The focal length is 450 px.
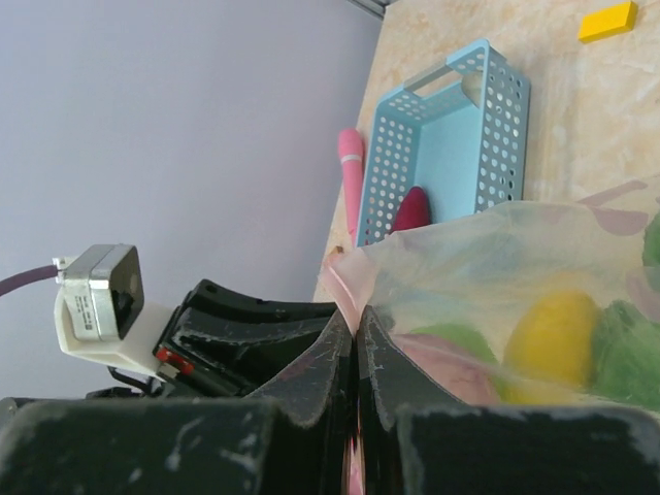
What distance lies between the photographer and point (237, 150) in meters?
0.818

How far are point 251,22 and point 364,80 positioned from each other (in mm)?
244

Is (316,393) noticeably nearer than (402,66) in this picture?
Yes

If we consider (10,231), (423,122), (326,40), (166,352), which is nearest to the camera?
(166,352)

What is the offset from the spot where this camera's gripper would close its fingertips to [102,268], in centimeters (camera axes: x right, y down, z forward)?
(-11.9, -1.1, 7.8)

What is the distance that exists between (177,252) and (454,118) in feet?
1.676

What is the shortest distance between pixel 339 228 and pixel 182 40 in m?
0.407

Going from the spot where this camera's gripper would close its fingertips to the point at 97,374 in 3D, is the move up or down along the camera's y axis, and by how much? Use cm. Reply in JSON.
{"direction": "down", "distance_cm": 18.9}

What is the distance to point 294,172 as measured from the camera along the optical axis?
870 millimetres

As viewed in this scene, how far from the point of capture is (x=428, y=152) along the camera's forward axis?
63.3 cm

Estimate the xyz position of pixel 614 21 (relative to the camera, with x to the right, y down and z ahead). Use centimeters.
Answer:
(27.4, -21.9, 40.5)

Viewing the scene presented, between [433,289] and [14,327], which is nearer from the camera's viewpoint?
[433,289]

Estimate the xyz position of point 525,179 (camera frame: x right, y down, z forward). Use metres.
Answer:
(0.216, -0.075, 0.474)

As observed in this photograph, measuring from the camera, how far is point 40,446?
0.106 feet

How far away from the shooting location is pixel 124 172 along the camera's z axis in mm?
744

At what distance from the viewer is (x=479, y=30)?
0.595 m

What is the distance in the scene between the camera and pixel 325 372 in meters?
0.089

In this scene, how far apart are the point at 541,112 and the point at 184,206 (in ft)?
1.914

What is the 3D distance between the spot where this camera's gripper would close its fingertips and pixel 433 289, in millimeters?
68

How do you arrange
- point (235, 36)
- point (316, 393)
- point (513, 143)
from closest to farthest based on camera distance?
point (316, 393) < point (513, 143) < point (235, 36)

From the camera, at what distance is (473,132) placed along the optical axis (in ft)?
1.831

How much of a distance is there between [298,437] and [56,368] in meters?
0.838

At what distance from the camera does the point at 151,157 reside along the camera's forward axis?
758 millimetres

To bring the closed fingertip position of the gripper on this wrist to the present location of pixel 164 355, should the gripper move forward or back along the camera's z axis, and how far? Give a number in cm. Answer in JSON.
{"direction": "forward", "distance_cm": 9.2}

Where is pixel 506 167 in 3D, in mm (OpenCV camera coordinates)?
(186, -84, 455)

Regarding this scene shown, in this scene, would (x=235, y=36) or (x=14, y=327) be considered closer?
(x=14, y=327)

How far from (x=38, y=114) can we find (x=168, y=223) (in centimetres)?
23.6
